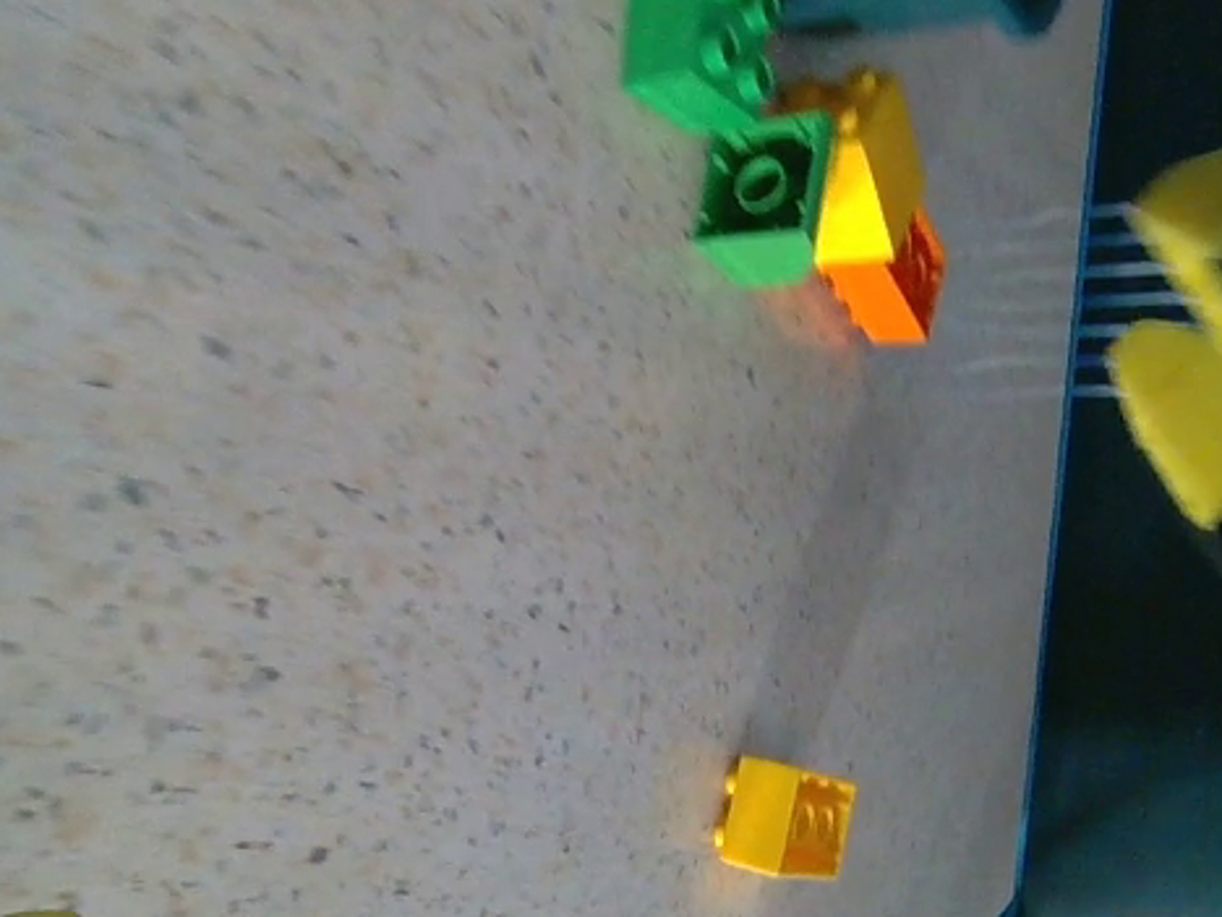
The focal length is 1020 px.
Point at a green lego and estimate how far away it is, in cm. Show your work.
Position in the image: (695, 35)
Edges: (625, 44), (763, 54)
Apparent size = √((763 − 625)² + (54 − 44)²) = 138 px
Actual size ≈ 3.2 cm
Distance = focal length × actual size / apparent size = 1020 × 3.2 / 138 = 23.7 cm
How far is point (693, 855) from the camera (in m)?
0.297
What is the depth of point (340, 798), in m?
0.187
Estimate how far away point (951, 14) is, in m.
0.241
